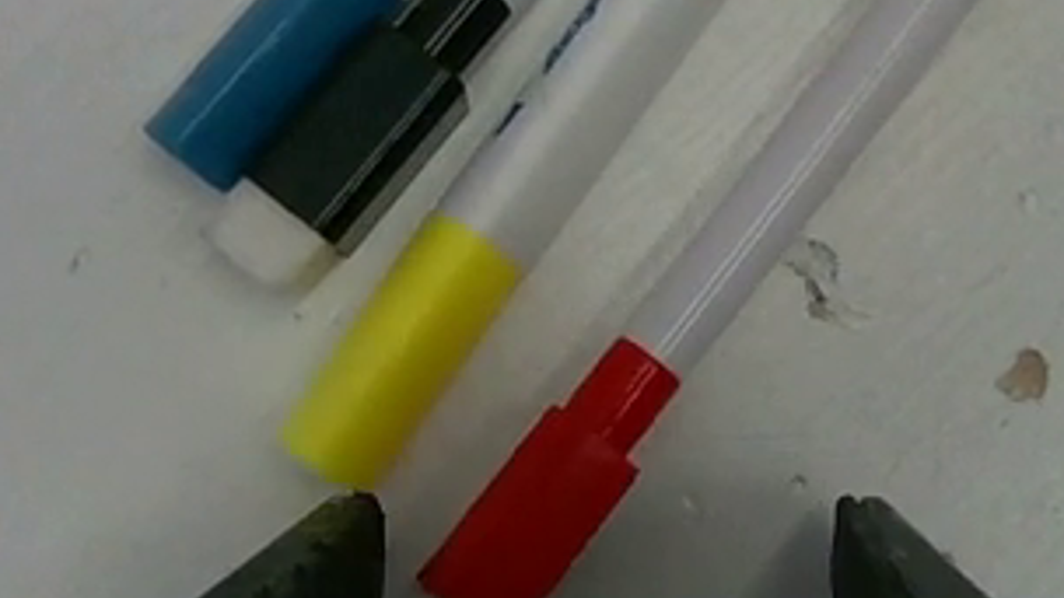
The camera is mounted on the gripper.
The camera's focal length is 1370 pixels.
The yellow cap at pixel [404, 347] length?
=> Roughly 3.1 cm.
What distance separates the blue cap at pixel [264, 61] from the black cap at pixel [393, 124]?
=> Close to 1.6 cm.
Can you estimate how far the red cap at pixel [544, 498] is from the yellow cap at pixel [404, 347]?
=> Around 2.2 cm, point to point.
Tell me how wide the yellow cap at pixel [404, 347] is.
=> It measures about 1.2 cm.
